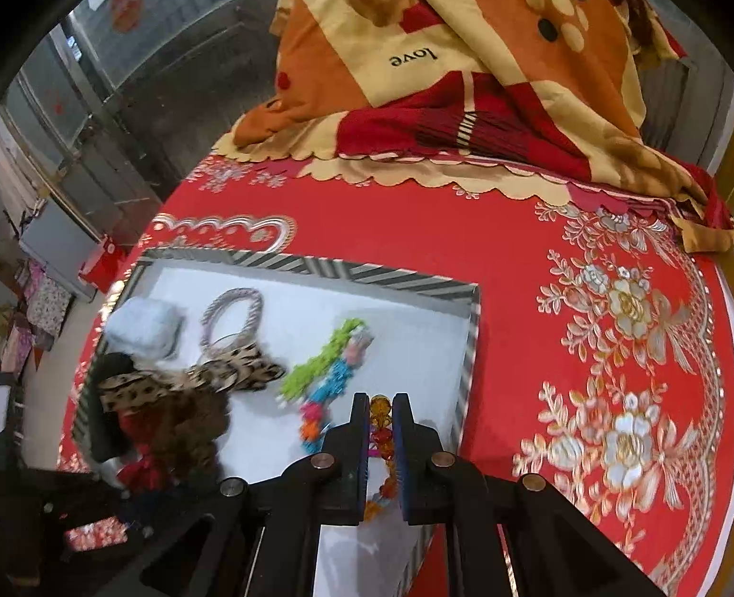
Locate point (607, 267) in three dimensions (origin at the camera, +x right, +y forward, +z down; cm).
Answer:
(19.4, 17.8, -3.2)

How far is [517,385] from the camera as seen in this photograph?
15.4 cm

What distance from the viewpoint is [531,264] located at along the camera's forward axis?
194 millimetres

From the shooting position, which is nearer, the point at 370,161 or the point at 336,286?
the point at 336,286

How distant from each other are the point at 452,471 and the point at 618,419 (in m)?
0.155

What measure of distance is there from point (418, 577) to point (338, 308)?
18.0cm

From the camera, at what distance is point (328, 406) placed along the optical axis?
0.166 meters

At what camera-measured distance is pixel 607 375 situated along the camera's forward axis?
0.140m

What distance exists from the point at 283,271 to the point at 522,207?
205 millimetres

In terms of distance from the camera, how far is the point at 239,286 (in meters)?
0.229

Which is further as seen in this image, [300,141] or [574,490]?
[300,141]

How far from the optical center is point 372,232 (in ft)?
0.775

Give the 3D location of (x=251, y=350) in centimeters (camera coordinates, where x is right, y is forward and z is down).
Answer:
(-7.5, 17.6, 3.2)

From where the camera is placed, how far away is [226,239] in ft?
0.902

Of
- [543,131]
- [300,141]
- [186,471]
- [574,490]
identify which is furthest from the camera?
[300,141]

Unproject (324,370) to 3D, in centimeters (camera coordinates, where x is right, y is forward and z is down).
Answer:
(-2.6, 17.4, 4.4)

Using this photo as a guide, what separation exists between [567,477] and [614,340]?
10.1 cm

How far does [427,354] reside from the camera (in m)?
0.170

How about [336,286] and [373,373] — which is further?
[336,286]

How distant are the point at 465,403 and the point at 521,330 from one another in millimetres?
81

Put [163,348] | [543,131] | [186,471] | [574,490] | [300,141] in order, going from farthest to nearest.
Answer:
[300,141] → [543,131] → [163,348] → [186,471] → [574,490]

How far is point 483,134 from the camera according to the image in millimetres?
250

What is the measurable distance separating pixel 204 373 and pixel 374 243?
158 millimetres
